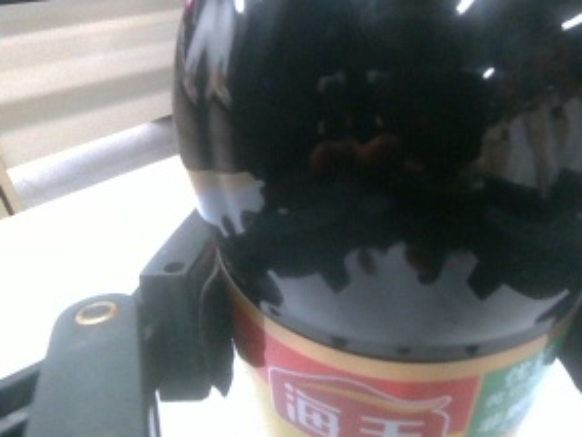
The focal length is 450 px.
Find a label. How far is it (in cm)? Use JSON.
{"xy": [339, 394], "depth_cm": 6.9}
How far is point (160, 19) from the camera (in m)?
1.392
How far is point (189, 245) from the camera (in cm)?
8.3
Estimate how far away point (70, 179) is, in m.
1.439
